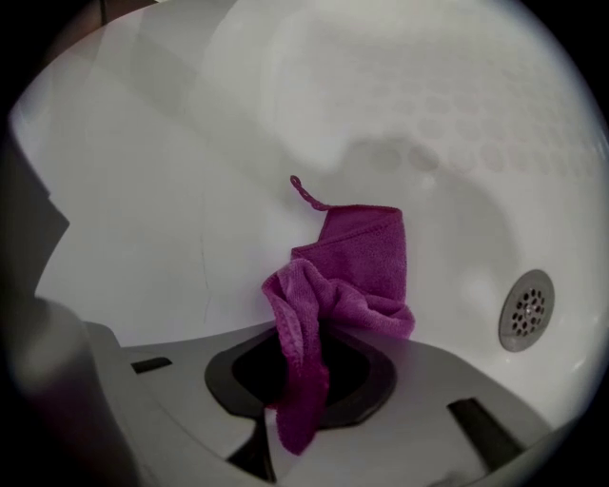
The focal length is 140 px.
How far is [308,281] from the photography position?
0.099m

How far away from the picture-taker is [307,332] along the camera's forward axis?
0.289 feet

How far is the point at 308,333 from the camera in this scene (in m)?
0.088

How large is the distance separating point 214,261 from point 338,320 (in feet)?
0.389

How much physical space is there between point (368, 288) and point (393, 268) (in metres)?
0.025

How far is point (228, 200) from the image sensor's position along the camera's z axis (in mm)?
125

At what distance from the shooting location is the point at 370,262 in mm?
102

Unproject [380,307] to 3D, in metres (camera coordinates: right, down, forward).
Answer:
(0.057, 0.046, 0.097)

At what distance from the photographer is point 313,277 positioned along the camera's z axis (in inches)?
3.92

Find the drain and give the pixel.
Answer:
(526,309)

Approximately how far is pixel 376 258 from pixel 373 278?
1.5 centimetres

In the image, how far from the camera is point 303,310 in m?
0.091

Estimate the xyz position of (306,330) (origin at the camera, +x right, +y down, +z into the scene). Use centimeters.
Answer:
(0.1, 5.6, 8.8)

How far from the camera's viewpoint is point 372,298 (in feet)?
0.323

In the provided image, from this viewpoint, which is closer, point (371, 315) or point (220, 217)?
point (371, 315)

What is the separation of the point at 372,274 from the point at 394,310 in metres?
0.034
